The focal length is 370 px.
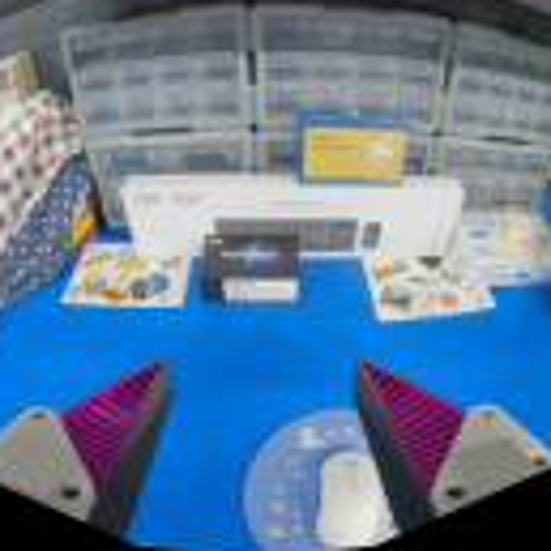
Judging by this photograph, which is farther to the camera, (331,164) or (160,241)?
(160,241)

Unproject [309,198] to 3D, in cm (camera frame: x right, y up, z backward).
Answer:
(5.0, 10.9, -52.9)

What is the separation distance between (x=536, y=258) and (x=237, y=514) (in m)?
0.570

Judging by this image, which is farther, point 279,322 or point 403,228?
point 403,228

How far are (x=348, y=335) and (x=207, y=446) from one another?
23.8cm

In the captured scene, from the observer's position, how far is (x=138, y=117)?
0.506 meters

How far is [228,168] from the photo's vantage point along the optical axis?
0.563m

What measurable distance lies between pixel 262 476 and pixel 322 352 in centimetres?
18.5

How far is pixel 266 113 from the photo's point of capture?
1.642 feet

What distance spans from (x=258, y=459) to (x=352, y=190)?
1.234 feet

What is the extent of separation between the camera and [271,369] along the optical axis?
472 mm

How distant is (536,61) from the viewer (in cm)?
40.5

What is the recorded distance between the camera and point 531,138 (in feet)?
1.677

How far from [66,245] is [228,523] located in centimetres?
50.2

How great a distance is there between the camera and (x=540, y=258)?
0.511 m

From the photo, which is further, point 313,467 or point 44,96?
point 44,96

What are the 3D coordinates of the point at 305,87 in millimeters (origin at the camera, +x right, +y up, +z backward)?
(44, 259, -473)

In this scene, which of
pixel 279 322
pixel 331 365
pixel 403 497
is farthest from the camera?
pixel 279 322

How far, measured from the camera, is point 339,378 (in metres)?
0.460

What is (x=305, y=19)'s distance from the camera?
39.6cm

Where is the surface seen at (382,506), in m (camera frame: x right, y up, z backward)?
(0.117, -0.256, -0.335)

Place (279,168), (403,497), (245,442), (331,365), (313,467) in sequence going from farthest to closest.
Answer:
1. (279,168)
2. (331,365)
3. (245,442)
4. (313,467)
5. (403,497)

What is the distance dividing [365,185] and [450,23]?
0.893 ft
